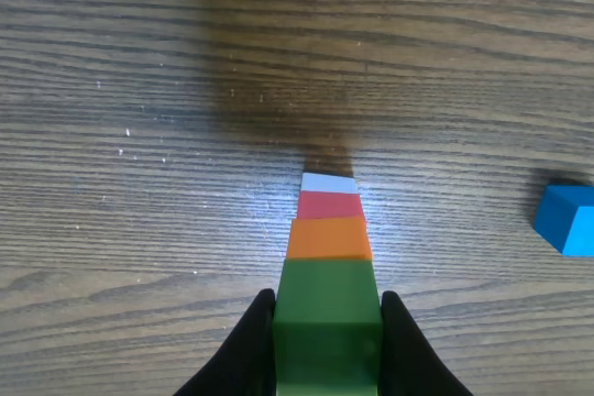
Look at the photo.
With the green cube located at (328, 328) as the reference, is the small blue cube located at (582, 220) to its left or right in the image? right
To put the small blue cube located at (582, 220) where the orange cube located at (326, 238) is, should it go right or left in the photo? left
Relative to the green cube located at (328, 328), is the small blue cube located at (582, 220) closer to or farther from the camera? farther
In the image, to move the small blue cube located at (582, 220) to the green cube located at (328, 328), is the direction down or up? down
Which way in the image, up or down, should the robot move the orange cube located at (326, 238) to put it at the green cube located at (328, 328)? down
